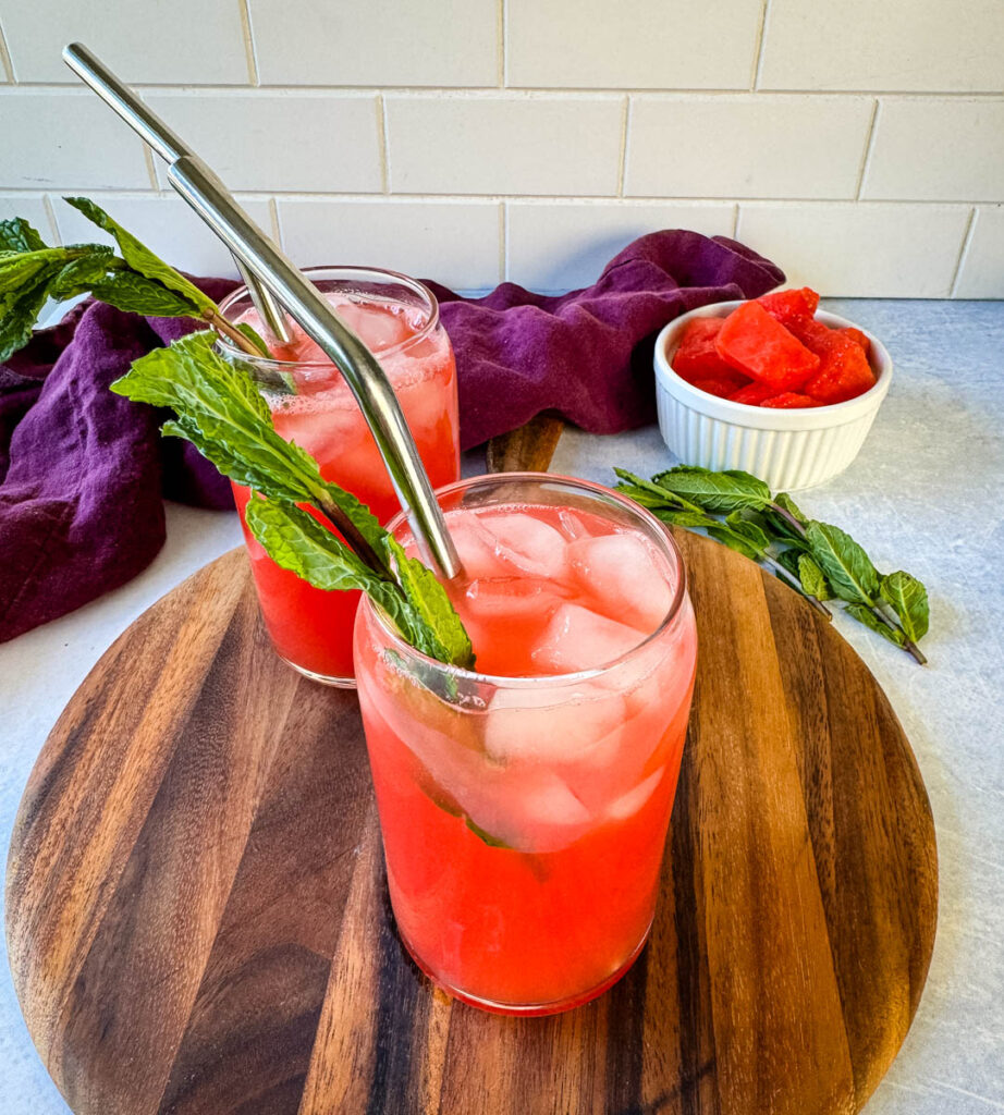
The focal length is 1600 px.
<question>What is the true length of the watermelon chunk at <764, 350>, not its size in pixels? Answer in a sentence.</question>
<answer>Tip to tip, the watermelon chunk at <764, 350> measures about 1.5 in.</answer>
<question>What's the camera's distance to the mint sprig at <289, 485>? Answer in a sentence.</question>
<answer>The mint sprig at <289, 485> has a depth from the camera of 13.3 in.</answer>
<question>Could a parallel gripper set to 1.9 in close around the watermelon chunk at <764, 350>?</question>
<answer>yes</answer>
<question>distance from camera to the watermelon chunk at <764, 350>? Answer in a sentence.</question>
<answer>The depth of the watermelon chunk at <764, 350> is 24.0 in.</answer>
<question>Do you know how wide the pink watermelon drink at <534, 746> is? Answer in a sentence.</question>
<answer>To grasp the pink watermelon drink at <534, 746>, the gripper must open about 2.9 in.</answer>
<question>Along its longest axis, how long is the pink watermelon drink at <534, 746>? Answer in a sentence.</question>
<answer>The longest measurement of the pink watermelon drink at <534, 746> is around 4.9 in.</answer>
<question>To pick up the ribbed ceramic bowl at <764, 427>, how wide is it across? Answer in a sentence.</question>
<answer>From the image, the width of the ribbed ceramic bowl at <764, 427> is estimated at 3.3 in.</answer>
<question>whats closer to the camera the ribbed ceramic bowl at <764, 427> or the pink watermelon drink at <534, 746>
Answer in a sentence.</question>
<answer>For the ribbed ceramic bowl at <764, 427> versus the pink watermelon drink at <534, 746>, closer to the camera is the pink watermelon drink.</answer>
